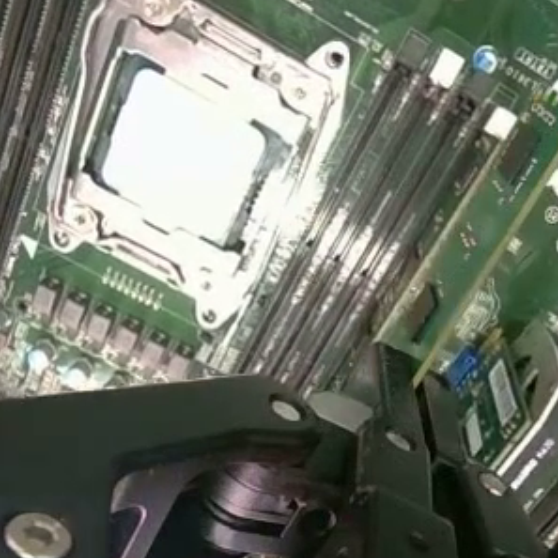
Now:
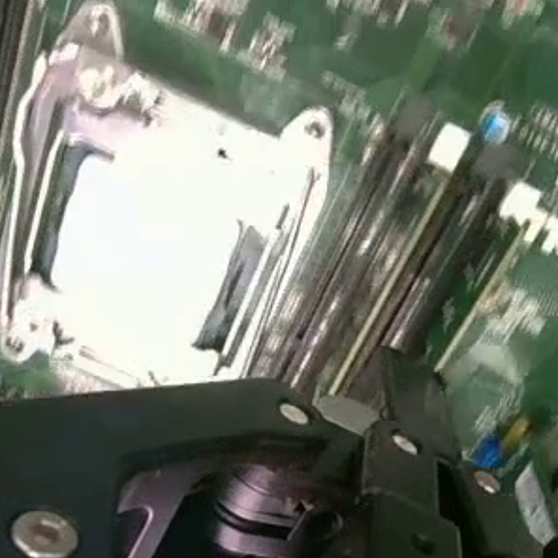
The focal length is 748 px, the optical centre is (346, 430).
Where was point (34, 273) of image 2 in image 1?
[86, 173]
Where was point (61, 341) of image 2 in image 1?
[103, 235]
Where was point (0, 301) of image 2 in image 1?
[54, 197]
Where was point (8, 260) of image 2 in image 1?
[65, 160]
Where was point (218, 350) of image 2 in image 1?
[239, 252]
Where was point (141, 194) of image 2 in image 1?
[185, 104]
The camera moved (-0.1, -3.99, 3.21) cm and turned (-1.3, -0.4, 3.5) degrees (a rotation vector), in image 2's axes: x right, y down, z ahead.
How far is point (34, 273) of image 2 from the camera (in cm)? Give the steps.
In image 1: (86, 173)
Lens distortion: small
Without the rotation = (86, 173) rotated by (1.3, 0.4, -3.5) degrees = (74, 171)
Parallax in y = 171 - 273 = -102 px
Pixels from centre = 171 - 430 = -259 px
Depth = (focal length * move down - pixels from centre * move ahead) / parallax = (748 * (-3.99) - (-259) * 3.21) / (-102) = (-2984.52 - (-831.39)) / (-102) = -2153.13 / (-102) = 21.1 cm
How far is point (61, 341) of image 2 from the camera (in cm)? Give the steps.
In image 1: (103, 235)
Lens distortion: small
Without the rotation = (103, 235) rotated by (1.3, 0.4, -3.5) degrees = (95, 232)
Parallax in y = 232 - 341 = -109 px
Pixels from centre = 232 - 430 = -198 px
Depth = (focal length * move down - pixels from centre * move ahead) / parallax = (748 * (-3.99) - (-198) * 3.21) / (-109) = (-2984.52 - (-635.58)) / (-109) = -2348.94 / (-109) = 21.5 cm
